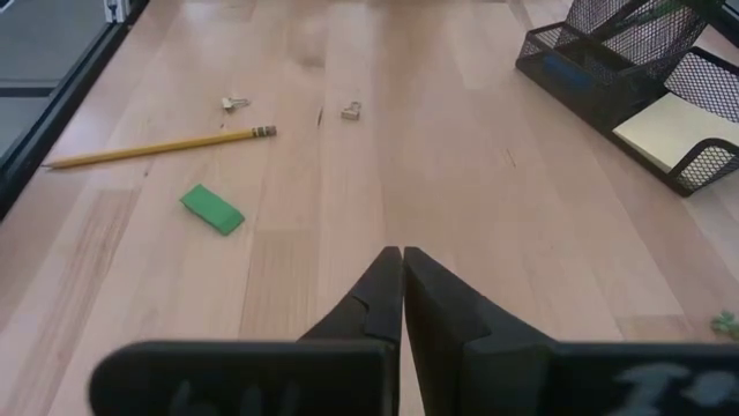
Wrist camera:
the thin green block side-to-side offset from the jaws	13 cm to the left
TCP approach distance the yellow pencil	24 cm
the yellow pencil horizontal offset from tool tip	11 cm to the left
